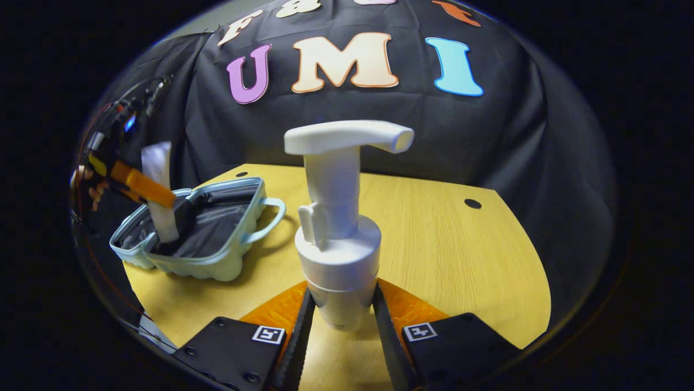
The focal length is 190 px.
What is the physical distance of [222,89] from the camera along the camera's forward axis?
60.2cm

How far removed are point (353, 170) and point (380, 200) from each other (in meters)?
0.42

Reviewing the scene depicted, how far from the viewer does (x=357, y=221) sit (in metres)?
0.09

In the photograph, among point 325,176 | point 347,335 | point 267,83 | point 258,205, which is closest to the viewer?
point 325,176

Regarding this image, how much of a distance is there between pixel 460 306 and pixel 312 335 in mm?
212

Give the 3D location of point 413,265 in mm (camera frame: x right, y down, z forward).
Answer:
(113, 131, 273)

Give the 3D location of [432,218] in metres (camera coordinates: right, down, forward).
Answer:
(0.202, 0.059, 0.396)

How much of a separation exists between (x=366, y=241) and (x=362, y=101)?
596 millimetres

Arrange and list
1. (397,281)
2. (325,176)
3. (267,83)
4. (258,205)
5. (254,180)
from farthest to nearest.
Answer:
1. (267,83)
2. (254,180)
3. (258,205)
4. (397,281)
5. (325,176)

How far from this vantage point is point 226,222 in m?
0.37

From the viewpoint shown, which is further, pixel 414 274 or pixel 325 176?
pixel 414 274

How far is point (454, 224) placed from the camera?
0.37 metres

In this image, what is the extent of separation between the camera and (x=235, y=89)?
0.59 m

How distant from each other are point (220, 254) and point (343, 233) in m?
0.23

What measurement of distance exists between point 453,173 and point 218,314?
771mm

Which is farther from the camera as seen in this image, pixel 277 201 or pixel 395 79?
pixel 395 79

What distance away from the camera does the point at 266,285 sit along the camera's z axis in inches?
9.31

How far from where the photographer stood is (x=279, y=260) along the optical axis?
0.949ft

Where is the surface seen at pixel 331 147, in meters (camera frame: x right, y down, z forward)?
(-0.005, -0.019, 0.063)

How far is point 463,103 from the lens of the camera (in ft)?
1.45

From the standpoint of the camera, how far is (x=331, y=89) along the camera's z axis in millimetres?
540

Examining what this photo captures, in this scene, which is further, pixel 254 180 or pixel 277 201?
pixel 254 180

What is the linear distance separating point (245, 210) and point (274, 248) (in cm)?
17.4
